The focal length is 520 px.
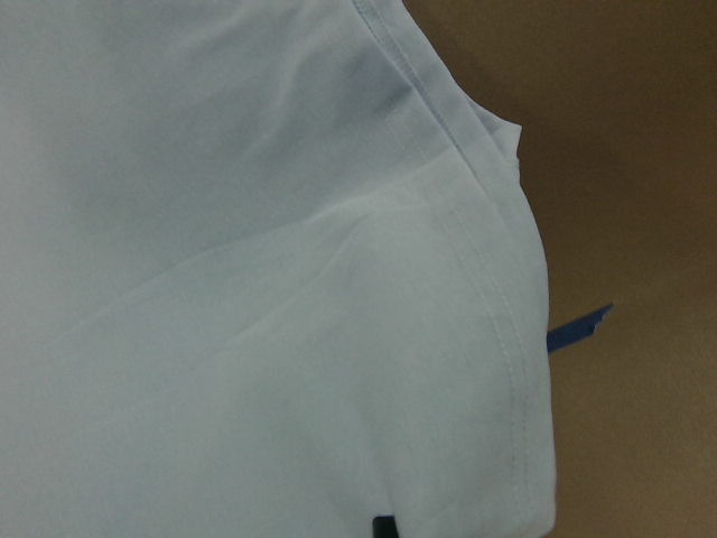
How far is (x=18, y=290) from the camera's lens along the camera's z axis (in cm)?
26.9

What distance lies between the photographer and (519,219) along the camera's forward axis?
0.24 m

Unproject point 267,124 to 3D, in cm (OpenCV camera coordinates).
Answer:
(-4.7, -7.2, 26.1)

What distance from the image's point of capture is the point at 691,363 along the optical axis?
24.2 centimetres

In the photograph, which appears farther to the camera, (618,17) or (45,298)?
(45,298)

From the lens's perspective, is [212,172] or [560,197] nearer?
[560,197]

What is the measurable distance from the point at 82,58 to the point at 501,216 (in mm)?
228

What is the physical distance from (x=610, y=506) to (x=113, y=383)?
258 mm

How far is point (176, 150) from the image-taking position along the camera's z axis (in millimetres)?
269

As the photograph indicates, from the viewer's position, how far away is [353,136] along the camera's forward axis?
0.26m

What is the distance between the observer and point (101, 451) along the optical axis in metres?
0.26

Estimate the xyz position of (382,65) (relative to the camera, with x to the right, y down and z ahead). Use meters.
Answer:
(0.011, -0.099, 0.254)

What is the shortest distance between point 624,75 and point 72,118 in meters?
0.27

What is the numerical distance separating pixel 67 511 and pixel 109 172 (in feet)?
0.56

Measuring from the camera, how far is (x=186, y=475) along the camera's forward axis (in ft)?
0.83

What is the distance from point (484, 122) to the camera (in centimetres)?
24.7
